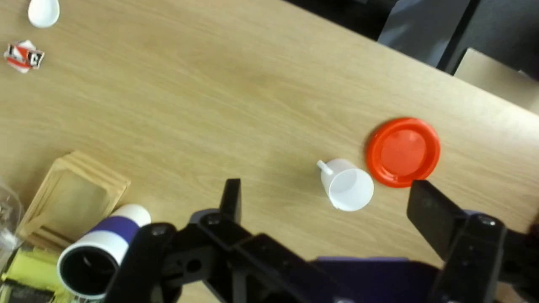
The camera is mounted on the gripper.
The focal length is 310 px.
Q: Tell me if the mug would slide into a 20 cm opening without touching the sides.
A: Yes.
Q: Looking at this photo, what's the depth of the mug, in cm? Just the number.
A: 50.6
Q: What's the camera depth reading for the plate, in cm? Just the number.
A: 56.9
